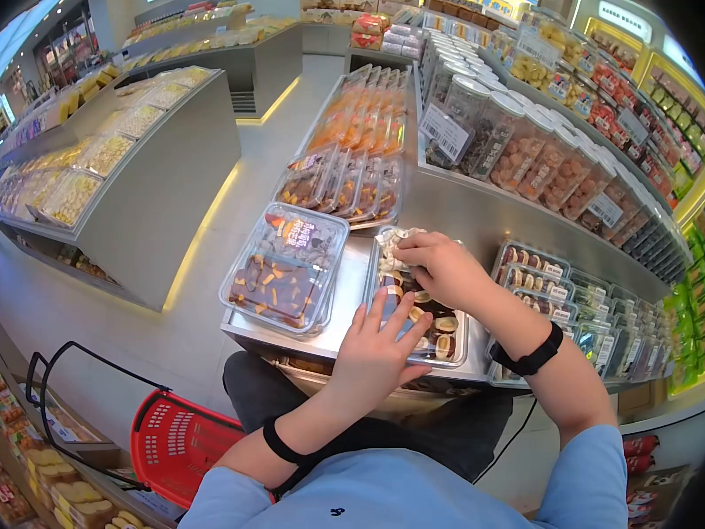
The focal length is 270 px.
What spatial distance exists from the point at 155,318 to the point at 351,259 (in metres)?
1.059

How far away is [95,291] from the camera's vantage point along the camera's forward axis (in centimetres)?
89.9

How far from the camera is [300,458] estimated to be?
1.246ft

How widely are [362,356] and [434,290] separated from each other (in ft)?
0.397

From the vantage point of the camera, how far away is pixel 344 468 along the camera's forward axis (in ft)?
1.056

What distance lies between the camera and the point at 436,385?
0.872 metres

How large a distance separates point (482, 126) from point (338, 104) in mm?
584

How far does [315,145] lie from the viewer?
2.144ft

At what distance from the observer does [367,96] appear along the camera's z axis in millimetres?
746

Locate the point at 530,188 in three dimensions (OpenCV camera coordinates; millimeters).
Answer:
(319, -138, 398)

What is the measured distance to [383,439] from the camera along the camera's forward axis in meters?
0.481

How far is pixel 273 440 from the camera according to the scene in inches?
11.62

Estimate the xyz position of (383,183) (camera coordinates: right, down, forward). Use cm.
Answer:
(6.8, -17.3, 56.4)

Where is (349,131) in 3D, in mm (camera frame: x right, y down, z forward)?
(-4, -338, 636)

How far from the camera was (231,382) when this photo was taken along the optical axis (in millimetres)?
558

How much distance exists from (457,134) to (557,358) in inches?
12.62
